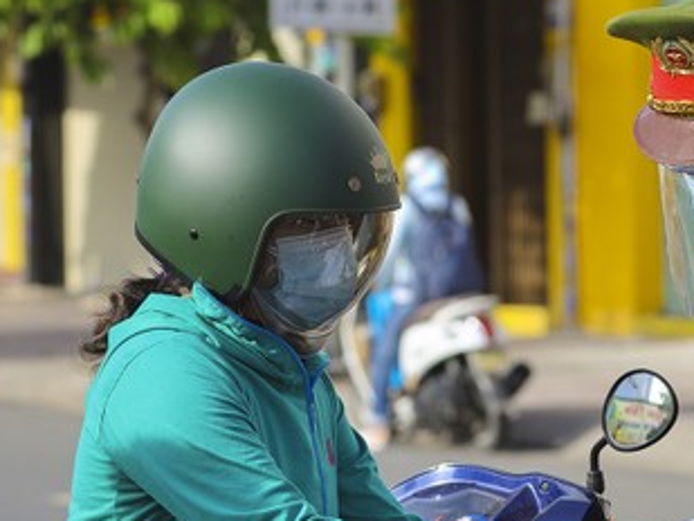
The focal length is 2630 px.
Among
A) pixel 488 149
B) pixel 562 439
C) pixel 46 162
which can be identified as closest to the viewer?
pixel 562 439

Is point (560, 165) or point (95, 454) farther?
point (560, 165)

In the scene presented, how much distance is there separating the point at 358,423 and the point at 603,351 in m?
3.94

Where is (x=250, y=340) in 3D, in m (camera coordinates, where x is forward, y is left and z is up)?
(3.15, 0.11, -0.10)

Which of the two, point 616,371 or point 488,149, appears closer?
point 616,371

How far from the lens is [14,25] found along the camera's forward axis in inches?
879

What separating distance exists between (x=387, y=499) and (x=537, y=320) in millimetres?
18076

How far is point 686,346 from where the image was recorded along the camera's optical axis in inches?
760

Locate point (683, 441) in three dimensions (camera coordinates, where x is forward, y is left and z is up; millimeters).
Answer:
(14035, -1804, -970)

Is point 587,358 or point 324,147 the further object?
point 587,358

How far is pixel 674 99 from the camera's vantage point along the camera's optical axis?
11.0 ft

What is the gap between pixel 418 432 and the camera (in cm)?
1448

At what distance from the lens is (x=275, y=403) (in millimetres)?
3169

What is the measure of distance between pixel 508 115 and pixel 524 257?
1221 millimetres

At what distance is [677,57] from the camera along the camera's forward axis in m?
3.33

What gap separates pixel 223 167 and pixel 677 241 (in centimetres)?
71

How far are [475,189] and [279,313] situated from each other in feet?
66.3

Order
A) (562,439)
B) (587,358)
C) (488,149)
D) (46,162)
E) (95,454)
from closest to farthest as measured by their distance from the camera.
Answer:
(95,454) → (562,439) → (587,358) → (488,149) → (46,162)

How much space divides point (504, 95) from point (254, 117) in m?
19.4

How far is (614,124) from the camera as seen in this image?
20.7 m

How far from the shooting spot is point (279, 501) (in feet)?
9.61

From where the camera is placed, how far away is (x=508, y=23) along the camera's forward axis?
22358mm

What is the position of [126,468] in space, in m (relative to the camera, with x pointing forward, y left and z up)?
(3.01, 0.25, -0.24)
